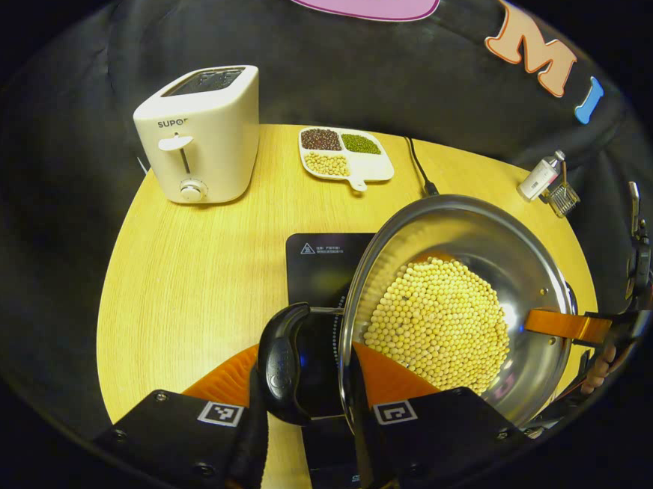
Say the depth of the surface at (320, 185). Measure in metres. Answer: About 0.335 metres from the camera.
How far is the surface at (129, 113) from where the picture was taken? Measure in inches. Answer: Its depth is about 10.1 inches.
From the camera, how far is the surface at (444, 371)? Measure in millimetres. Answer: Looks like 159 millimetres.
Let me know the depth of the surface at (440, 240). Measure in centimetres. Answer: Around 20.0 centimetres.
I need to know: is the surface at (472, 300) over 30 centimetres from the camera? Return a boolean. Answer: false
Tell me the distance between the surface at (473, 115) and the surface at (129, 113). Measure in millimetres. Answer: Around 703 millimetres, point to point.
